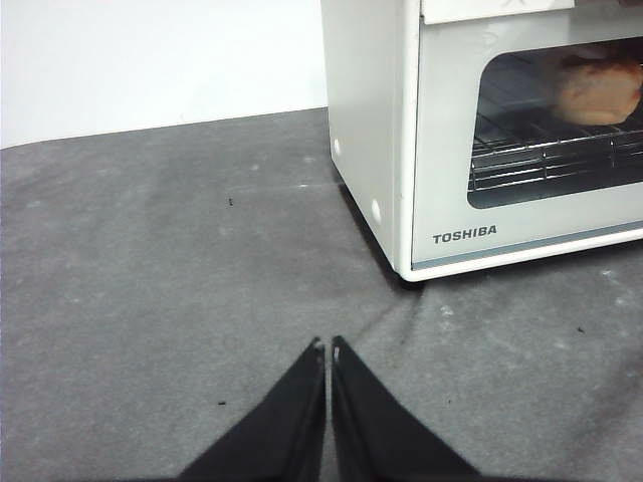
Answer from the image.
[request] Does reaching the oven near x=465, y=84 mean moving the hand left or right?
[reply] right
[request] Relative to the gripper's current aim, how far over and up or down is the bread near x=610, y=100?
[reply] 16.7 cm to the right, 5.5 cm up
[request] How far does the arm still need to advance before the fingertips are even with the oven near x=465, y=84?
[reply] 12.7 cm
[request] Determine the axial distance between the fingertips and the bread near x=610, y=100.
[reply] 16.9 cm
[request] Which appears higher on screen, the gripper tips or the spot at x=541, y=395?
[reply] the gripper tips
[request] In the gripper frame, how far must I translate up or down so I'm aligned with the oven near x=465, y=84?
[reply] 6.5 cm up
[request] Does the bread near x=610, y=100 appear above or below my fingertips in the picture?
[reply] above
